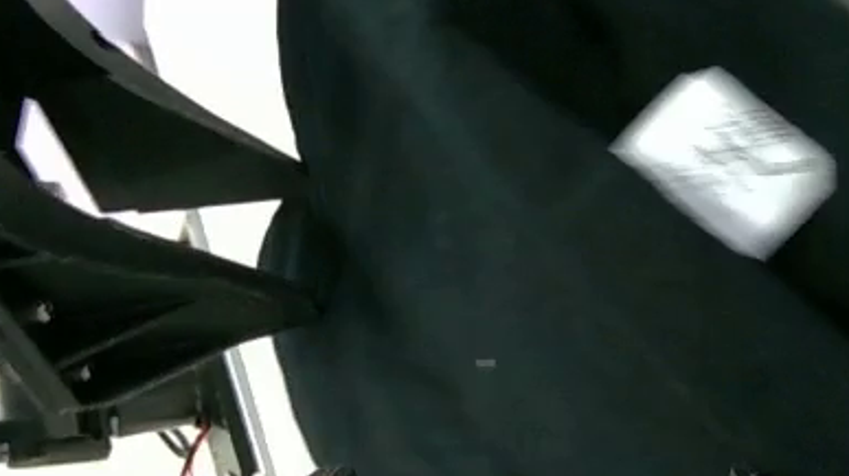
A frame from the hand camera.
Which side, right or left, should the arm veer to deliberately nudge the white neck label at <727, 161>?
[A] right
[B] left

[A]

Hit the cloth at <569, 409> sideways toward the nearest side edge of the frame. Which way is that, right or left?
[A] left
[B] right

[B]

